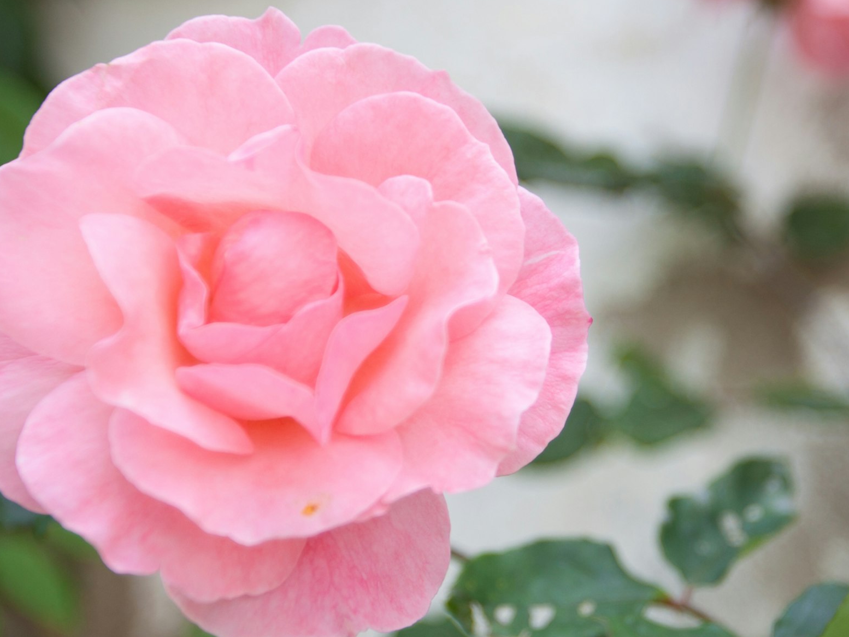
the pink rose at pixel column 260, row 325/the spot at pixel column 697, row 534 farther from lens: the spot at pixel column 697, row 534
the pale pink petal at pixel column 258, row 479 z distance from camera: 6.9 inches
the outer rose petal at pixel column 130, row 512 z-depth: 6.8 inches
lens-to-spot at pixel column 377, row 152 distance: 7.4 inches
